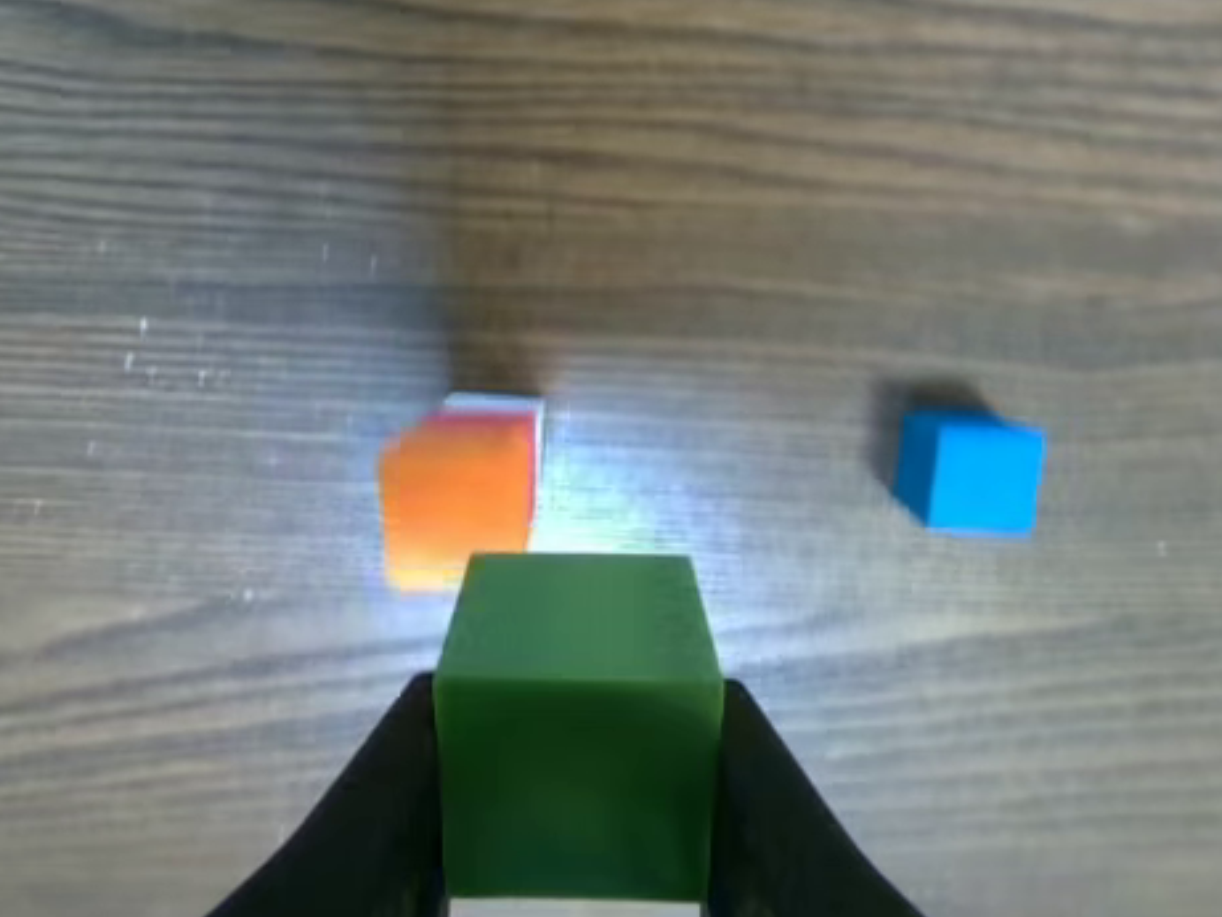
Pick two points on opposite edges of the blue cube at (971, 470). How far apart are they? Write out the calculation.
Real span ≈ 3.6 cm
Opposite edges: (894, 462), (1041, 478)
Span in the image = sqrt((1041 - 894)^2 + (478 - 462)^2) = 148 px
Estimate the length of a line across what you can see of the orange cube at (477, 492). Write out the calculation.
Real span ≈ 3.1 cm
Opposite edges: (376, 489), (533, 495)
Span in the image = sqrt((533 - 376)^2 + (495 - 489)^2) = 157 px
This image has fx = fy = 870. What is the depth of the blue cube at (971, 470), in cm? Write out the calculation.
Depth = focal length * real span / span in the image = 870 * 3.6 / 148 = 21.2 cm
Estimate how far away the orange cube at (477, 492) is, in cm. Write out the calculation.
Depth = focal length * real span / span in the image = 870 * 3.1 / 157 = 17.2 cm
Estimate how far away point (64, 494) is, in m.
0.246
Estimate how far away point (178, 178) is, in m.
0.226
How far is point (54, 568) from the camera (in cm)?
25.1
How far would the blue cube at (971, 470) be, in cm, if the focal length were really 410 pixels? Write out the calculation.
Depth = focal length * real span / span in the image = 410 * 3.6 / 148 = 10.0 cm
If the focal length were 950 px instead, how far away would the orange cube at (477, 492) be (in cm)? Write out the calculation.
Depth = focal length * real span / span in the image = 950 * 3.1 / 157 = 18.8 cm
